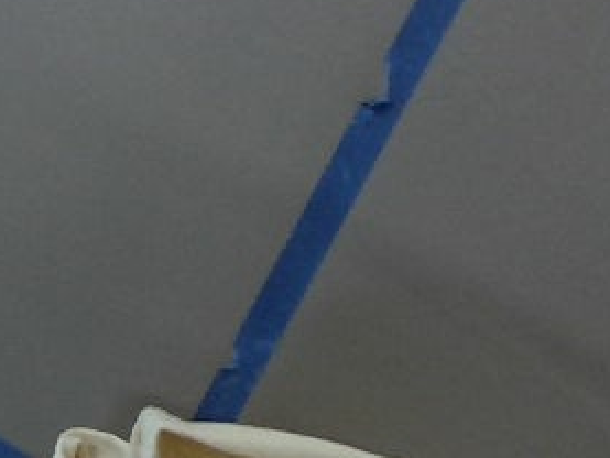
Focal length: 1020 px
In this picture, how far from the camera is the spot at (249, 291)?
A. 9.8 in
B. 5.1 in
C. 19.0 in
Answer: A.
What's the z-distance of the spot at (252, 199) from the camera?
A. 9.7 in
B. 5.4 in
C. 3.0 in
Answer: A.
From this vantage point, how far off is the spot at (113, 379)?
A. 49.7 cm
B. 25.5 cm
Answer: B.
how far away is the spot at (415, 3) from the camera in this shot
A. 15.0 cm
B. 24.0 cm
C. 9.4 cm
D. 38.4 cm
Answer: B.
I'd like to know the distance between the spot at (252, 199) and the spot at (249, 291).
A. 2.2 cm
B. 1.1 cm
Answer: A.
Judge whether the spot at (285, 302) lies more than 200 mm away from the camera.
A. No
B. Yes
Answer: B.
